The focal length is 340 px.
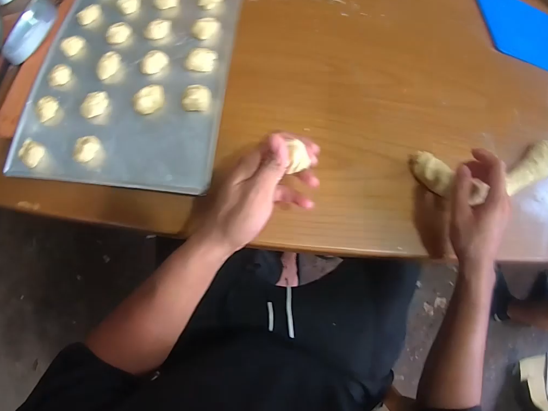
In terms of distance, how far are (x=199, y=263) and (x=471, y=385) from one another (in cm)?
38.5

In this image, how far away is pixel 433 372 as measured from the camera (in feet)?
1.26

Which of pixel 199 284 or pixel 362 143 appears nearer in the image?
pixel 199 284

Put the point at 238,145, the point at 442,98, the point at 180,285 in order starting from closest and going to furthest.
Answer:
the point at 180,285
the point at 238,145
the point at 442,98

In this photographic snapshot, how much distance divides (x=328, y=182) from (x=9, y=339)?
5.440 ft

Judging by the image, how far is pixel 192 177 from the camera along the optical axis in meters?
0.40

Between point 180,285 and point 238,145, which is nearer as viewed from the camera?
point 180,285

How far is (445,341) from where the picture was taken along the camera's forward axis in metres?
0.38

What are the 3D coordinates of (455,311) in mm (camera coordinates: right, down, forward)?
(231, 137, 367)

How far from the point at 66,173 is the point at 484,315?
1.934 ft

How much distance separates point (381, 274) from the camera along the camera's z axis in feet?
1.93

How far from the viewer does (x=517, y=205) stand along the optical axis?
43.8 centimetres

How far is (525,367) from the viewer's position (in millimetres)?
1058

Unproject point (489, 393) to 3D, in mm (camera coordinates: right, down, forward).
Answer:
(958, 858, 1092)

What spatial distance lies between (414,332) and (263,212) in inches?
40.25

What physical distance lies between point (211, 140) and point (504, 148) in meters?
0.47

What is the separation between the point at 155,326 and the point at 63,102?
36.9 centimetres

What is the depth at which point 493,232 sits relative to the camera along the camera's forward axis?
0.34 m

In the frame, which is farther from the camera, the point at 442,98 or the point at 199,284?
the point at 442,98

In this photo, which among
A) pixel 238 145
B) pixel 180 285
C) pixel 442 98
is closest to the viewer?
pixel 180 285

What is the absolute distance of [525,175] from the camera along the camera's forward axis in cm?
44.2

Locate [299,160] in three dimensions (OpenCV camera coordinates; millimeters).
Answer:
(25, -43, 318)

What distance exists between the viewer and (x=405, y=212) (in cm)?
44.1
